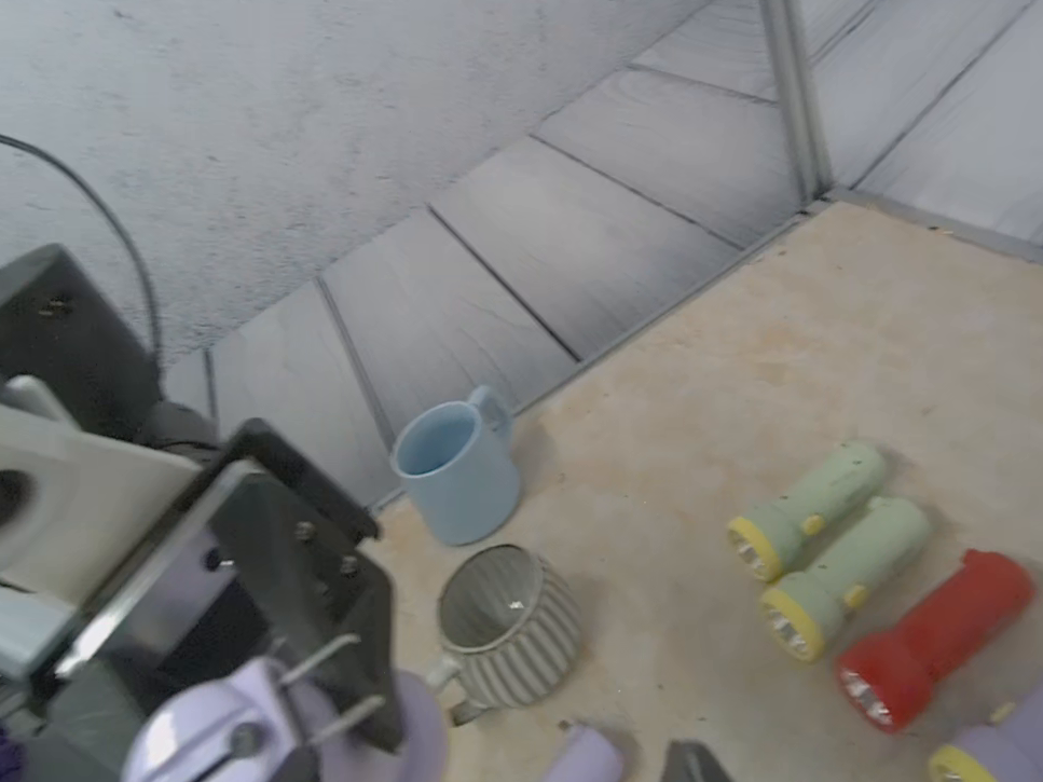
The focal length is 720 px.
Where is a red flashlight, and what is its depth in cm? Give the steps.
Pixel: (890, 671)
Edge pixels: (854, 706), (1021, 567)
Apparent size = √((1021 - 854)² + (706 - 567)²) = 217 px
Physical size ≈ 12.3 cm
Distance from the camera = focal length × physical size / apparent size = 720 × 12.3 / 217 = 40.8 cm
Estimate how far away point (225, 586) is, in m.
0.226
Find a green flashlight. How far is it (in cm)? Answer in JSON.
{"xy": [818, 594], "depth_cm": 44.7}
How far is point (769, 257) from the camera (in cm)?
77.7
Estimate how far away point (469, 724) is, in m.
0.527
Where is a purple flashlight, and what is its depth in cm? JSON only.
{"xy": [998, 774], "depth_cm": 34.5}
